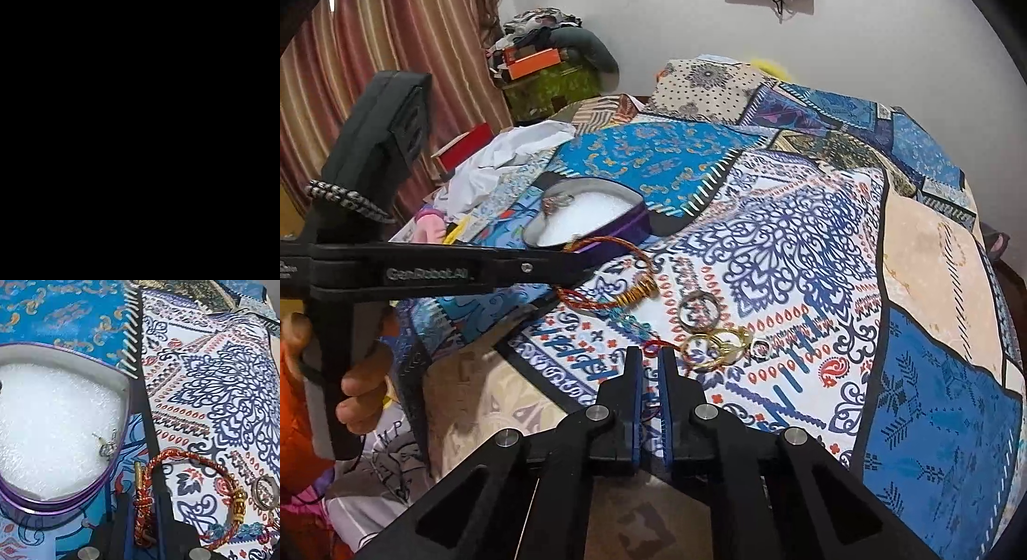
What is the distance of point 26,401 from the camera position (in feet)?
0.468

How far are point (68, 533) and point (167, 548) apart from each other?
72 mm

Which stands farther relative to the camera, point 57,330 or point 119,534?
point 57,330

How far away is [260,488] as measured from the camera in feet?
0.523

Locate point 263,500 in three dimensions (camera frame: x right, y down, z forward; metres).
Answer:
(0.077, 0.050, 0.155)

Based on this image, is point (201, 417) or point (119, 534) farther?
point (201, 417)

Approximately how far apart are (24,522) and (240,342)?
245 mm

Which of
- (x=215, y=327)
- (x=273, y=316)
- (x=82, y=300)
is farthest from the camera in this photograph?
(x=273, y=316)

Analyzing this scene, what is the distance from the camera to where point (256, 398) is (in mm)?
195

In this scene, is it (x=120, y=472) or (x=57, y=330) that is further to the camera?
(x=57, y=330)

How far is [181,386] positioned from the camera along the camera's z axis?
8.37 inches

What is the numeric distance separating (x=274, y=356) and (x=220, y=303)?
199 mm

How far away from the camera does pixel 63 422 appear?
0.474ft

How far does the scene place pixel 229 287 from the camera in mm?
630

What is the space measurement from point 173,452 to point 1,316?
0.170m

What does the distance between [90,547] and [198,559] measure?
0.034m

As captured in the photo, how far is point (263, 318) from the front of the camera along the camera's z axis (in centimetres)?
56.0

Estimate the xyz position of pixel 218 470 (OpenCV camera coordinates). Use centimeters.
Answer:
(4.4, 2.8, 14.8)

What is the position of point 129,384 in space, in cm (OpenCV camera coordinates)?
(-0.7, -2.1, 16.4)

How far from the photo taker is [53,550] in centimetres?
12.4

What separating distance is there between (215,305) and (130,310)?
248 millimetres

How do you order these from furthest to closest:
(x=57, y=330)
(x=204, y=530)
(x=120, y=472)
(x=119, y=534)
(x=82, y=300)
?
1. (x=82, y=300)
2. (x=57, y=330)
3. (x=120, y=472)
4. (x=204, y=530)
5. (x=119, y=534)

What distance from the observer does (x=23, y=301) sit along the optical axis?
0.206m
